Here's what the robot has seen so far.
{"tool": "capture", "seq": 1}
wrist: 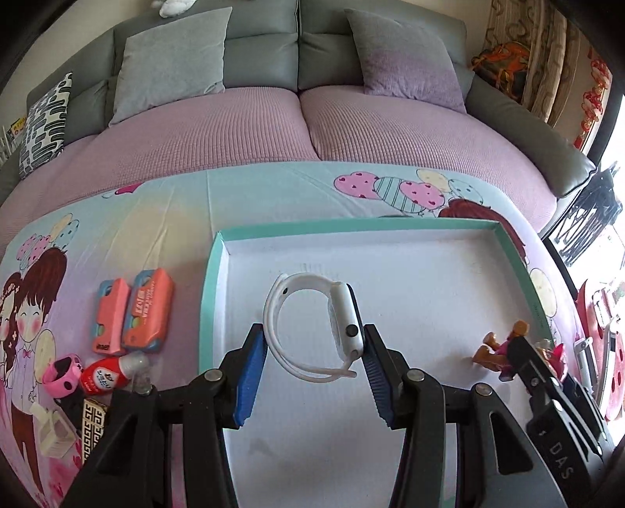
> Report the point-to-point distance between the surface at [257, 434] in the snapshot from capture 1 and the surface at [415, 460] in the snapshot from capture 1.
approximately 122 mm
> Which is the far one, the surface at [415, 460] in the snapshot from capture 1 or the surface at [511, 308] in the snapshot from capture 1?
the surface at [511, 308] in the snapshot from capture 1
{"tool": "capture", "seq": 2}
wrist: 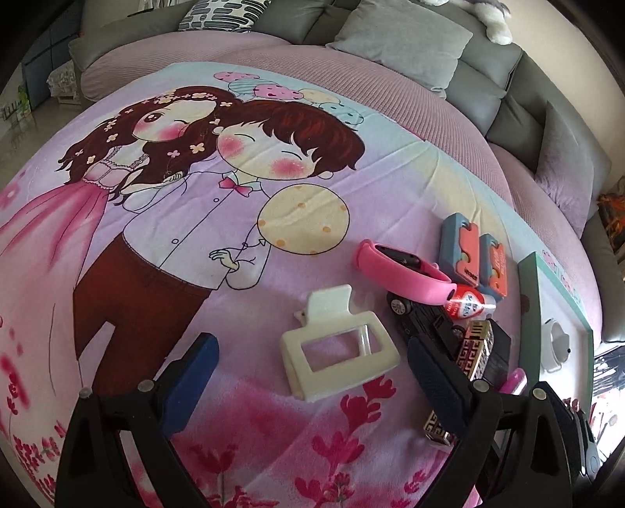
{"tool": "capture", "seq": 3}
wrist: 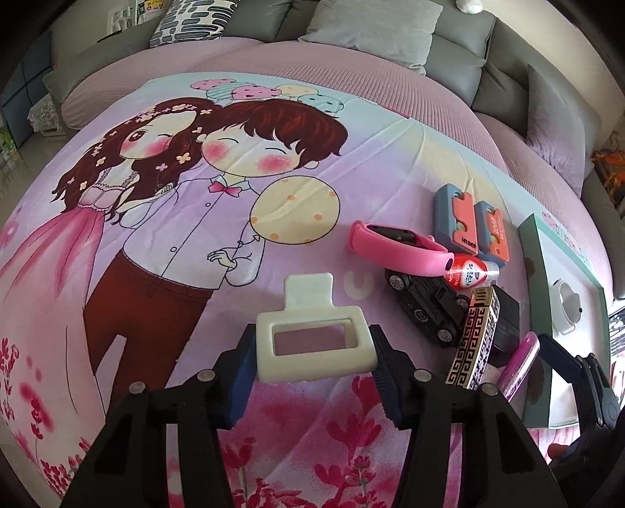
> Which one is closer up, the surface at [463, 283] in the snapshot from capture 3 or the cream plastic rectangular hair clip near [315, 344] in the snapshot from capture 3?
the cream plastic rectangular hair clip near [315, 344] in the snapshot from capture 3
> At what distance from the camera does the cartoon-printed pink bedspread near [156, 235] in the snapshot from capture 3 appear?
approximately 138 mm
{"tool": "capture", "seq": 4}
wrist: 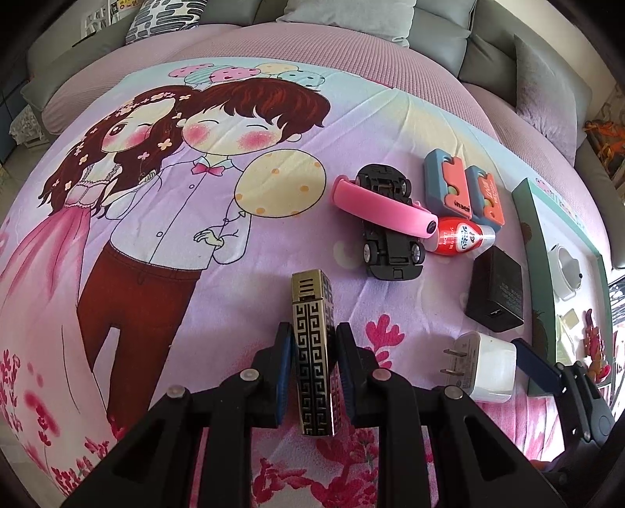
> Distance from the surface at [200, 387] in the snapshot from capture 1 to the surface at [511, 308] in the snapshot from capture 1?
approximately 266 mm
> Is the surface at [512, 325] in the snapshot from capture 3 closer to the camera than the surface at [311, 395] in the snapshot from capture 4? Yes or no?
no
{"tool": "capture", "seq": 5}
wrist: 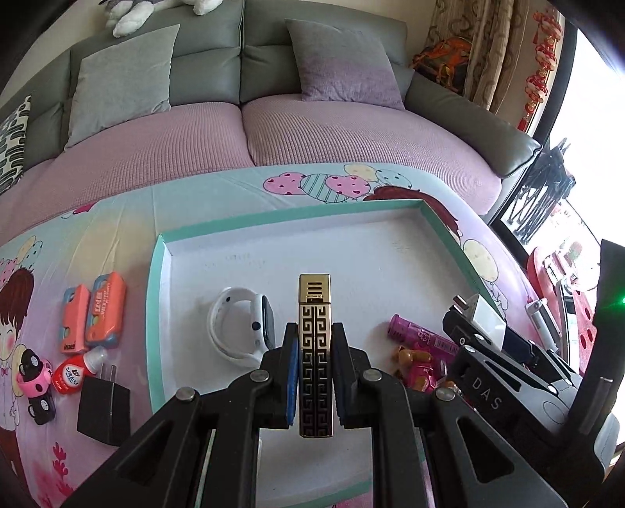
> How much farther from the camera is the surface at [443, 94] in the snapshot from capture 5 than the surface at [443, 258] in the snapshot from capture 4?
559 mm
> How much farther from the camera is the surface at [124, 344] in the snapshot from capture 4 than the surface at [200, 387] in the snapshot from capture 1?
33 mm
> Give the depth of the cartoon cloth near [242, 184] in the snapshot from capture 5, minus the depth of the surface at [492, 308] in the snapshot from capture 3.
175 mm
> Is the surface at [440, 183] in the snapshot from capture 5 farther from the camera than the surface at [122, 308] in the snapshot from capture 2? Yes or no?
yes
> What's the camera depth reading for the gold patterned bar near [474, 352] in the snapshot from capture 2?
approximately 113 mm
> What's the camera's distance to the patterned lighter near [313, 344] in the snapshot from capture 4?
approximately 105 mm
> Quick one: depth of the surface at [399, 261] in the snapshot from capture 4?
approximately 125 mm
